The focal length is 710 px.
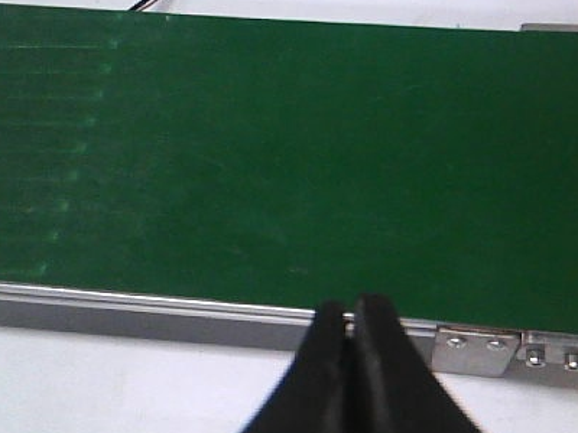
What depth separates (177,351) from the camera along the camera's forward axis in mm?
365

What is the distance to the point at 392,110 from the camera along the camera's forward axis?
32.6 centimetres

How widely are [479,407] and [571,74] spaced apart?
0.162 metres

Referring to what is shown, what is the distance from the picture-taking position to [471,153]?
0.312 meters

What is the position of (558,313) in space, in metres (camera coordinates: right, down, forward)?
(0.106, 0.039, 0.278)

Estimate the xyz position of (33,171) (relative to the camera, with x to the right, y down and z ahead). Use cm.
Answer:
(-11.5, -2.1, 33.6)

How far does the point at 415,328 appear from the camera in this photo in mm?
287

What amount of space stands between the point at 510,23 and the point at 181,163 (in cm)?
22.6

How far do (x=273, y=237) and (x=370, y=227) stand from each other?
42 mm

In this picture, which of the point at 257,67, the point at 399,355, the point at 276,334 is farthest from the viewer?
the point at 257,67

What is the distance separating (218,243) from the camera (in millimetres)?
309

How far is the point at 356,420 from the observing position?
0.091 m

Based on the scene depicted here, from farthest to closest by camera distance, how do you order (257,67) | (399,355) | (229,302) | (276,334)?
1. (257,67)
2. (276,334)
3. (229,302)
4. (399,355)

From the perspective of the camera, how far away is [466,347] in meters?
0.292

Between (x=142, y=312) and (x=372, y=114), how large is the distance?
0.438ft

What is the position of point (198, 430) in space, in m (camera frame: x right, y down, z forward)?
(-0.041, 0.099, 0.348)

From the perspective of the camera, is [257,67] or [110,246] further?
[257,67]

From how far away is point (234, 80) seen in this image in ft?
1.126

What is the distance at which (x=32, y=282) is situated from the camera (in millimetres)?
313

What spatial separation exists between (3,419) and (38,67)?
170 mm

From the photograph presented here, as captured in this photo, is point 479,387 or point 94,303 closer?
point 94,303

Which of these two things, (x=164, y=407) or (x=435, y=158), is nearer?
(x=435, y=158)

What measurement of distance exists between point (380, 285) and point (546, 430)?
4.36 inches
